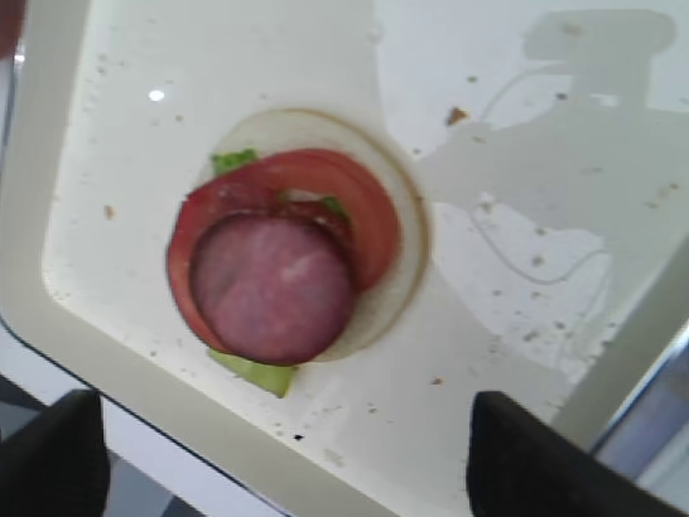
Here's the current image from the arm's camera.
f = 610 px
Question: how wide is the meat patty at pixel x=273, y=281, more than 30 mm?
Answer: Yes

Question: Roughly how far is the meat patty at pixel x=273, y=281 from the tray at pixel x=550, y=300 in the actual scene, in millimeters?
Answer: Around 93 mm

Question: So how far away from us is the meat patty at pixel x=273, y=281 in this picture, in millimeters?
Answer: Around 207 mm

